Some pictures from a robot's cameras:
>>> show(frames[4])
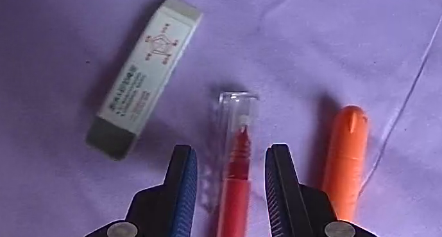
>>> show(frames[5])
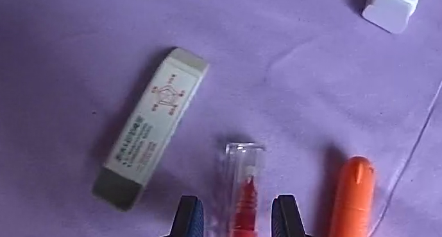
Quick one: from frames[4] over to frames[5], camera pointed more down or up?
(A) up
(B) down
A

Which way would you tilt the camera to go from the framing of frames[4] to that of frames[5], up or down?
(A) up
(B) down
A

